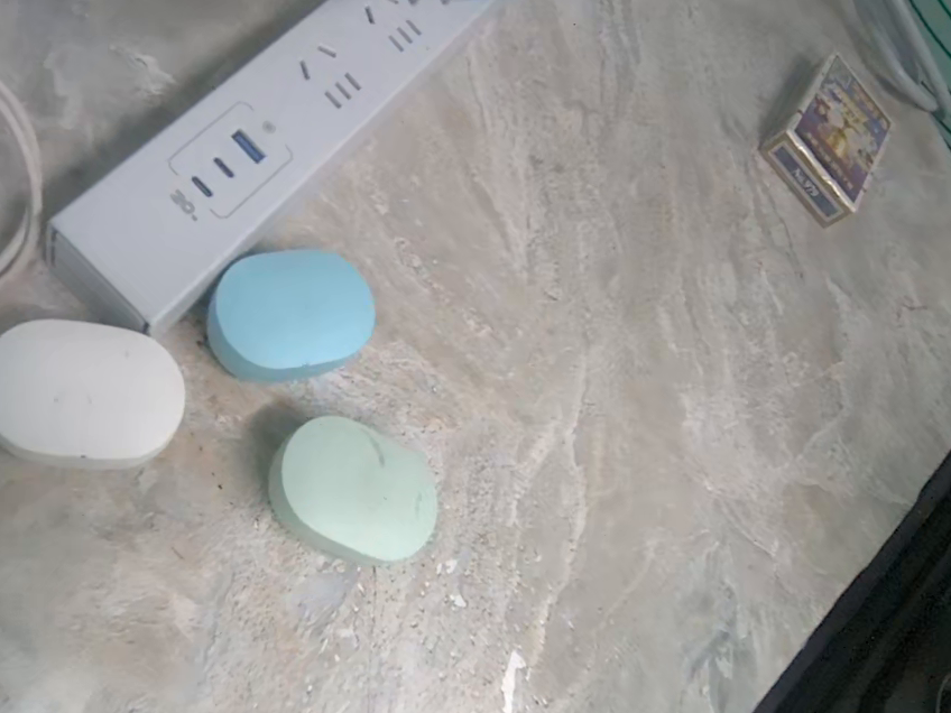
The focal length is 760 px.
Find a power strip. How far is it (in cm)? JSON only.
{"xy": [191, 200], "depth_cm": 24.8}
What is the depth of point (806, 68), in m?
0.468
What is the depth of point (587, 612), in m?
0.312
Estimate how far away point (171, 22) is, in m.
0.297
